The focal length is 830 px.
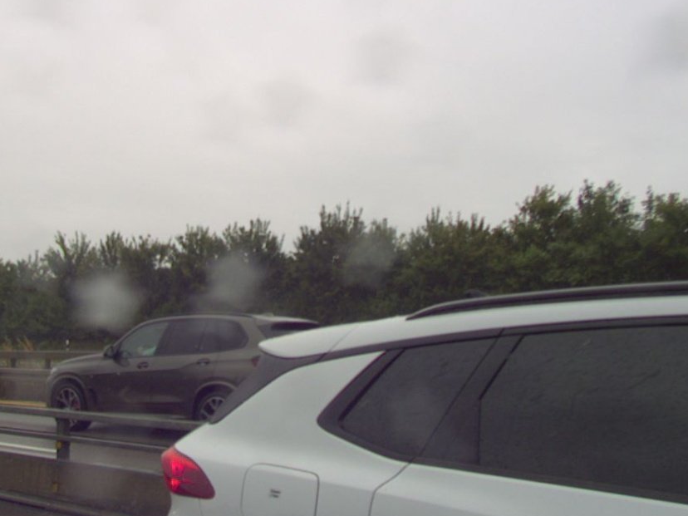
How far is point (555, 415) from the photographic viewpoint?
233 centimetres

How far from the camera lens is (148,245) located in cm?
5294

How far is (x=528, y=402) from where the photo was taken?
7.09ft

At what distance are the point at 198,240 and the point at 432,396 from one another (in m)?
50.0

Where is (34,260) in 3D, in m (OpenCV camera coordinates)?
(-23.07, 0.05, 59.43)

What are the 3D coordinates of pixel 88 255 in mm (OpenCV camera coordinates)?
(-17115, -249, 54005)

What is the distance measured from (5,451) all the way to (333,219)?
3684 cm

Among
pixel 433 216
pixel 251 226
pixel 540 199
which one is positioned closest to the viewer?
pixel 540 199

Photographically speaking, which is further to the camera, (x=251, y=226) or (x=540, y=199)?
(x=251, y=226)

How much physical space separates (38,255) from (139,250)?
1121cm

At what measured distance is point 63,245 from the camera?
56545mm

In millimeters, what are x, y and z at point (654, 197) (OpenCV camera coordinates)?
(13234, -2453, 39792)

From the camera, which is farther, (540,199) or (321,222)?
(321,222)

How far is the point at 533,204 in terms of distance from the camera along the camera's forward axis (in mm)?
40365

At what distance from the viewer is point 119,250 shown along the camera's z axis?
5379cm

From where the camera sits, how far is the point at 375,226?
156 feet

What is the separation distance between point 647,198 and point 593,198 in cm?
298

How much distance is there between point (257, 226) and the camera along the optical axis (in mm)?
48544

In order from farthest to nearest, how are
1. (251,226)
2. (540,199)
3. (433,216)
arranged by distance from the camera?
(251,226), (433,216), (540,199)

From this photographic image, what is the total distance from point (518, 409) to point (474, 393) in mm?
178

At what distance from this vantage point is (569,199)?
1589 inches

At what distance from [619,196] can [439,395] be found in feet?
127
